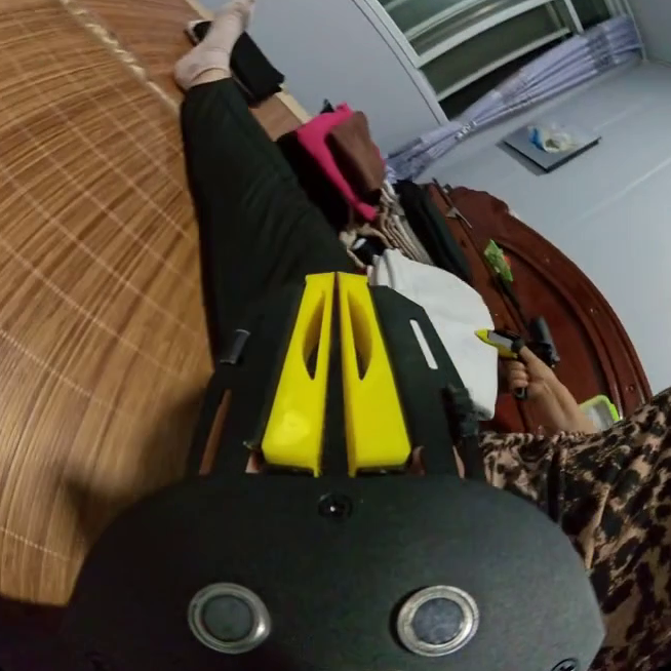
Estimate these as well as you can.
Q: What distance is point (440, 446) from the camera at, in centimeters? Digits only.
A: 6.7
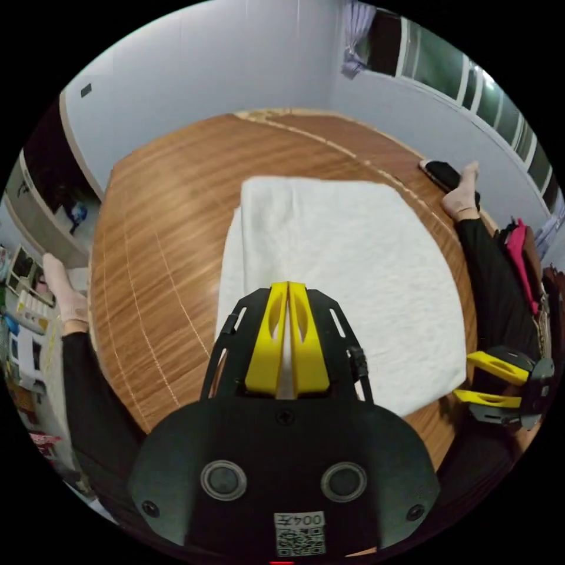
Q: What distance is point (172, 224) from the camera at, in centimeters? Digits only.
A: 24.8
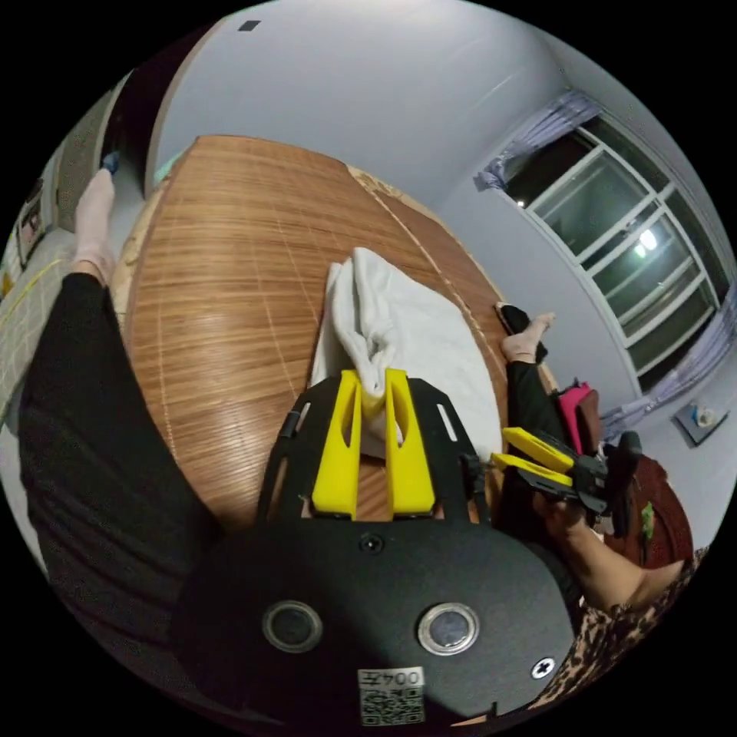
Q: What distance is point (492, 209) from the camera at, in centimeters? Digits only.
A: 162.7
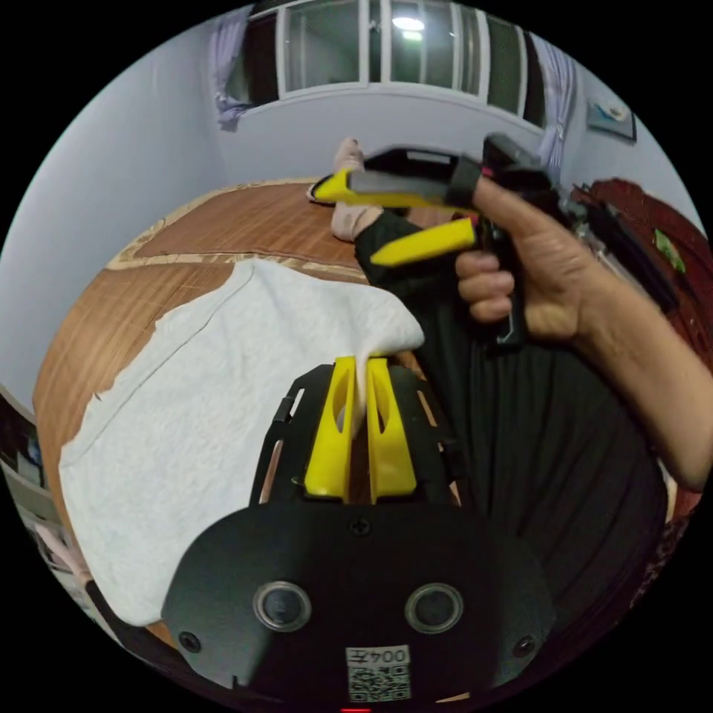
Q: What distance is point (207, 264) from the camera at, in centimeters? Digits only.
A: 38.2
